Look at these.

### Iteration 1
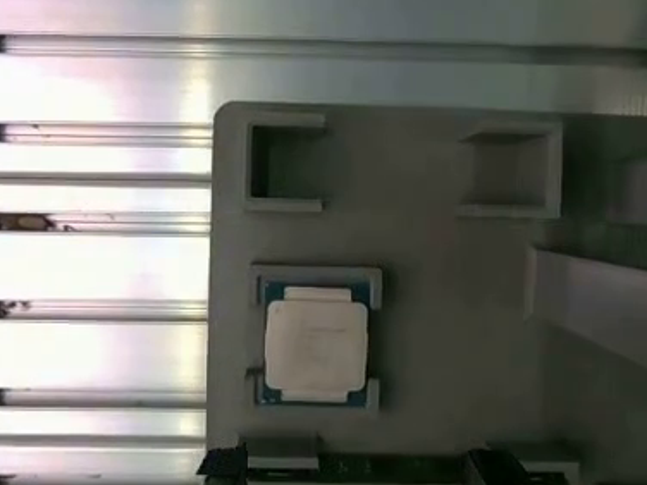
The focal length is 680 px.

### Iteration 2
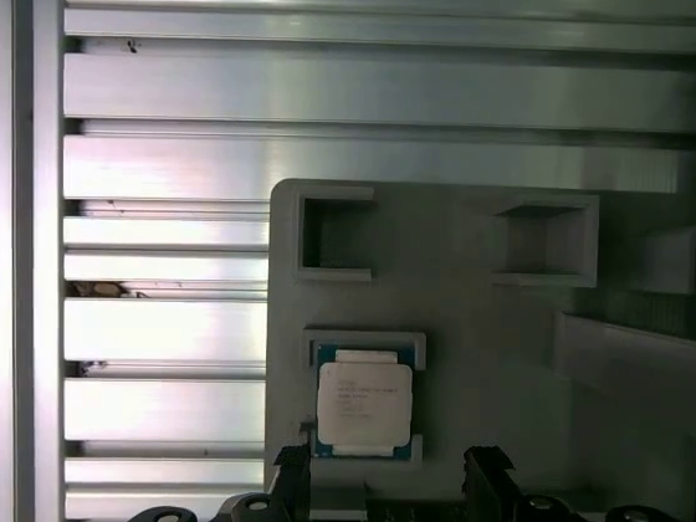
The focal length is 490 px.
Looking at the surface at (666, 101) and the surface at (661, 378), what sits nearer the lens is the surface at (661, 378).
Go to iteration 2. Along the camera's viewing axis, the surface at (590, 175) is 242 millimeters out.
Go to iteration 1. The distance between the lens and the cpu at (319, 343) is 290 millimeters.
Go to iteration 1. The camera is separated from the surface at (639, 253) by 309 millimeters.
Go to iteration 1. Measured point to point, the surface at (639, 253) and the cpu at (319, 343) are 151 millimeters apart.
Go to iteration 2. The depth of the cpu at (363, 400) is 222 millimeters.
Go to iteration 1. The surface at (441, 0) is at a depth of 302 millimeters.
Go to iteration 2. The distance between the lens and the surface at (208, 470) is 244 millimeters.
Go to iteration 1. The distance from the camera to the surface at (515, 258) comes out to 306 millimeters.
